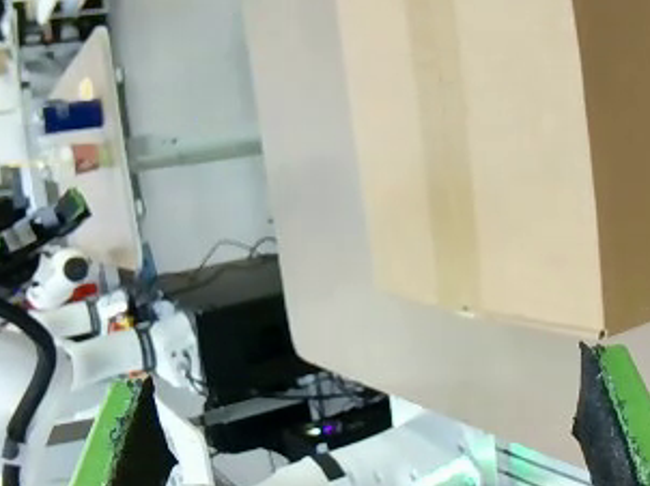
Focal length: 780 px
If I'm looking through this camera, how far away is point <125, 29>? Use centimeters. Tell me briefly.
Point <125, 29> has a depth from the camera of 429.2 cm.
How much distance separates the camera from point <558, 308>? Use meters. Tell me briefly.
From the viewpoint of this photo, point <558, 308> is 0.429 m away.
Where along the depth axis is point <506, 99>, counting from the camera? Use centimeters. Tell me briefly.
Along the camera's viewing axis, point <506, 99> is 43.6 cm out.
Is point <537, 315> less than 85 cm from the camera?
yep
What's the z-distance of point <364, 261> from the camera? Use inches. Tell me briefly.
From the viewpoint of this photo, point <364, 261> is 32.9 in away.
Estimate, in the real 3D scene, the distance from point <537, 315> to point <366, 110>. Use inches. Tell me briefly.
The 3D distance between point <537, 315> and point <366, 110> comes to 8.5 in.
